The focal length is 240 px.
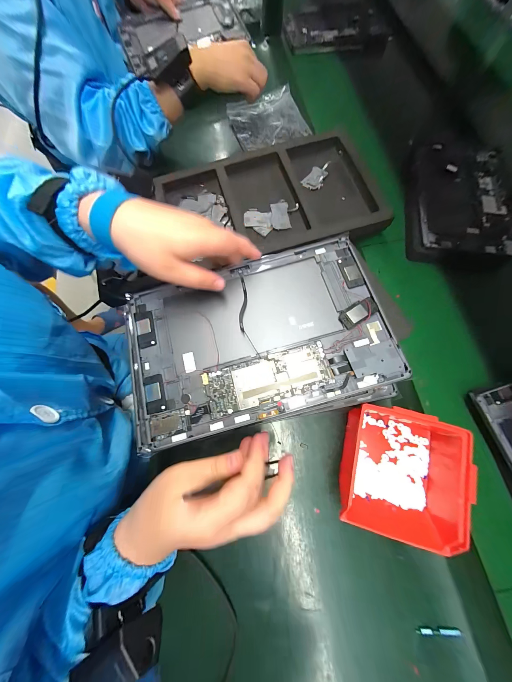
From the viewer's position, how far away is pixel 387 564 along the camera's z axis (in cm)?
29.2

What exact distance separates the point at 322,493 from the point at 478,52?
1.283 metres

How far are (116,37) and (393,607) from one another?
1043 mm

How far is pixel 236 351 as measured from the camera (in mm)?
244

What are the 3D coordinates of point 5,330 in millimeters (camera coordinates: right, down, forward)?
(-204, -8, 191)

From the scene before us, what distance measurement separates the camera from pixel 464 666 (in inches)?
9.88

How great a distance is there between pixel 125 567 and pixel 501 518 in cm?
46.0

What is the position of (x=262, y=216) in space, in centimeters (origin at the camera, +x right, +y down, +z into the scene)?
(1.1, -21.5, 40.5)

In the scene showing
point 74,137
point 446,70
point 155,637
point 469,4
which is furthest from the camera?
point 446,70

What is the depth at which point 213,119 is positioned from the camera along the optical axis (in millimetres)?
511

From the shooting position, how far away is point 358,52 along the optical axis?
1.957ft

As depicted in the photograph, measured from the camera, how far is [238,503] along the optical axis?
16.8 cm

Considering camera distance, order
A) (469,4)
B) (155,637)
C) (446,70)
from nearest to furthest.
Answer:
(155,637) < (469,4) < (446,70)

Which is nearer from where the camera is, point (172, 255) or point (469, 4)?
point (172, 255)

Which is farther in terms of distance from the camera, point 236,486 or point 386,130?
point 386,130

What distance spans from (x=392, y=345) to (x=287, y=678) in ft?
1.251

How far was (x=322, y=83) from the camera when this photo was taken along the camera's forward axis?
68.4 cm

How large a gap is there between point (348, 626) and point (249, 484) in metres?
0.274

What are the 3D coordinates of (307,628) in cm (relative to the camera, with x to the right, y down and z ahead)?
(5.9, 33.2, 27.1)

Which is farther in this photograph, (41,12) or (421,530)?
(41,12)

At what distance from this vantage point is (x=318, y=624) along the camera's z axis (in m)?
0.273

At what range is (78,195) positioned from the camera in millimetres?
195

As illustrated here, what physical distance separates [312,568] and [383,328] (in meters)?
0.305
